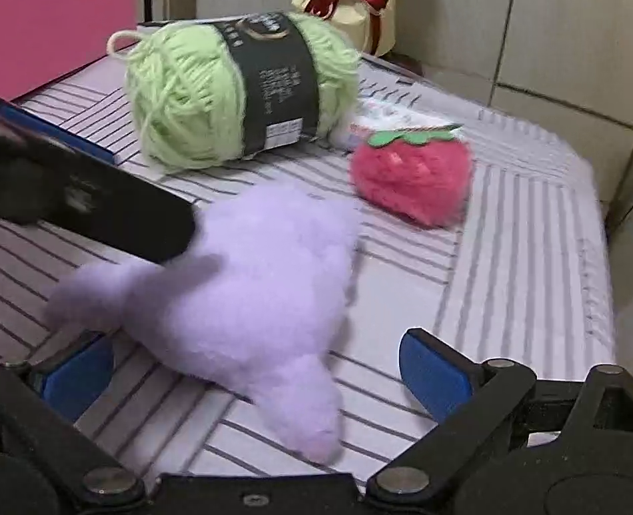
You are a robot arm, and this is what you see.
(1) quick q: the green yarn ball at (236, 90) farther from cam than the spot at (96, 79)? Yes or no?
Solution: no
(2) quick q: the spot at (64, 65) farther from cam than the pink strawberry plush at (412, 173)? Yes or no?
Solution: yes
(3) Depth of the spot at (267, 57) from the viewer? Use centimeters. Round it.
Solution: It's about 23cm away.
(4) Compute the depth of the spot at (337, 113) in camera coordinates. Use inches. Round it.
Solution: The camera is 10in from the spot at (337, 113).
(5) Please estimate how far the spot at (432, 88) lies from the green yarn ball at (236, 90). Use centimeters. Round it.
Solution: It's about 26cm.
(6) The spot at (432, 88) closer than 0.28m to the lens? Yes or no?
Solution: no
